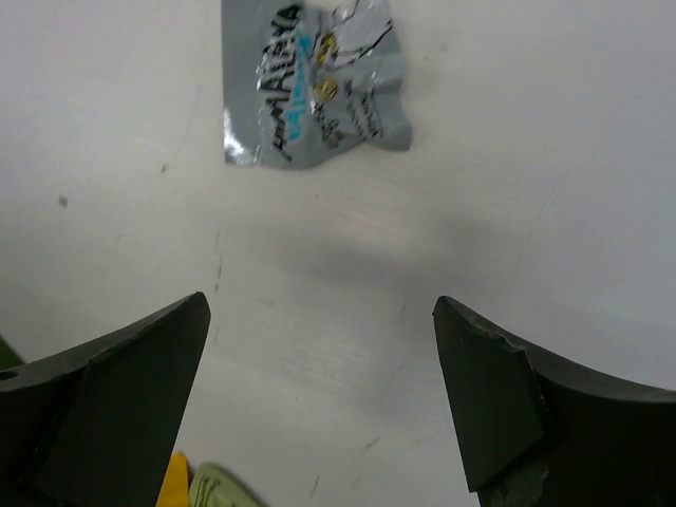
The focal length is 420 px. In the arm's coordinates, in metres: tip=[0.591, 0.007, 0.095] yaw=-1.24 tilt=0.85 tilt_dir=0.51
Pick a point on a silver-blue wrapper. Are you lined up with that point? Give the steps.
Silver-blue wrapper: at (312, 79)
Where the gripper would land if lowered straight down: (353, 283)
Offset right in the image ≈ -0.021 m
Offset up in the image ≈ 0.105 m
Image right, in the arm's axes = (cos(yaw), sin(yaw)) = (cos(-1.24), sin(-1.24)) = (0.325, -0.946)
Image up, in the arm's axes = (-sin(yaw), cos(yaw)) = (0.946, 0.325)
Move = offset right × image right + offset up × image up = -0.021 × (0.325, -0.946) + 0.105 × (0.946, 0.325) = (0.093, 0.054) m
Target = tip + move = (0.591, 0.007) + (0.093, 0.054) = (0.684, 0.061) m
Distance to move = √(0.093² + 0.054²) = 0.108 m
Lined up (within 0.02 m)? 0.108 ≥ 0.02, so no
